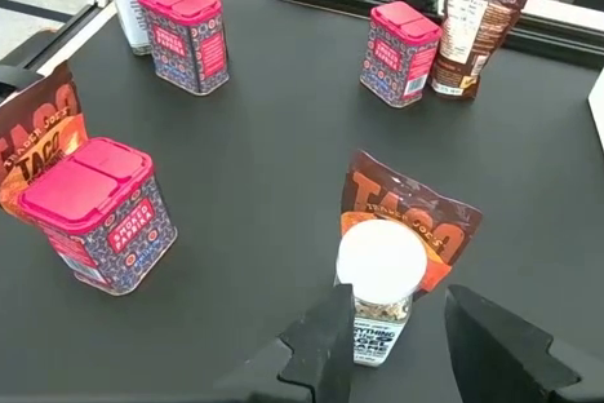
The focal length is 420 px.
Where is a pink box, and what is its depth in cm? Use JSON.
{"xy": [92, 203], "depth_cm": 23.2}
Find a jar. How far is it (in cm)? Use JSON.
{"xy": [381, 253], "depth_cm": 21.1}
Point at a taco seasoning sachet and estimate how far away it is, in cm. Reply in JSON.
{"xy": [482, 18], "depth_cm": 41.2}
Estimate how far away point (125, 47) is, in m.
0.450
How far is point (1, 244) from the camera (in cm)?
29.6
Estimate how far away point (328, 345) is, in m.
0.074
